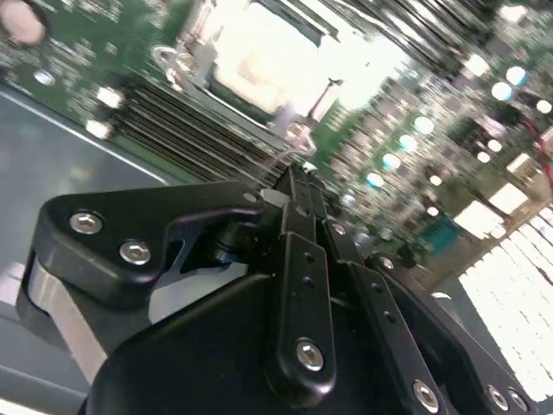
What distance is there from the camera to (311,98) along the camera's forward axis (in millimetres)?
185

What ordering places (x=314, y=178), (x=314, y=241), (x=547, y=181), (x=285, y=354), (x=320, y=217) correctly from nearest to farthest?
(x=285, y=354), (x=314, y=241), (x=320, y=217), (x=314, y=178), (x=547, y=181)

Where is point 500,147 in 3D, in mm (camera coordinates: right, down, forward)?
(131, -34, 197)

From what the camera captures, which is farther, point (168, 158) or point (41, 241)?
point (168, 158)

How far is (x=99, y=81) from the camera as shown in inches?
7.48

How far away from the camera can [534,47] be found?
0.566 feet

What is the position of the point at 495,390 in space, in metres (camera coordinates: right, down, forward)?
(0.051, 0.043, 0.079)

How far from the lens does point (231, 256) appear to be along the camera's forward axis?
0.108 metres

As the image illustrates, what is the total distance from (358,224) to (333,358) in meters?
0.175

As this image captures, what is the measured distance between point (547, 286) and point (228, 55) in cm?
19.2

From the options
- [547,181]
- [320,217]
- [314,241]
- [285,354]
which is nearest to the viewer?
[285,354]

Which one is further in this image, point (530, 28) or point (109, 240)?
point (530, 28)

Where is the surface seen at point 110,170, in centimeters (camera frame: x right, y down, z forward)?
(-9.9, -2.1, 20.5)

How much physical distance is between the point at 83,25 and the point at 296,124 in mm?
122

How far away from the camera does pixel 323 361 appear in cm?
6.3

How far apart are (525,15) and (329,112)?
104mm

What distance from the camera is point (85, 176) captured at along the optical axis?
20.9cm

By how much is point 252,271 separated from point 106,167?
14.1 centimetres

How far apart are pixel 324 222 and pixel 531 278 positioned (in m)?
0.121

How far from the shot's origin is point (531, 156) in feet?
0.613

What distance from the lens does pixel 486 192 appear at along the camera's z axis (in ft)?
0.635

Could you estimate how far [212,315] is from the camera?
0.069 m
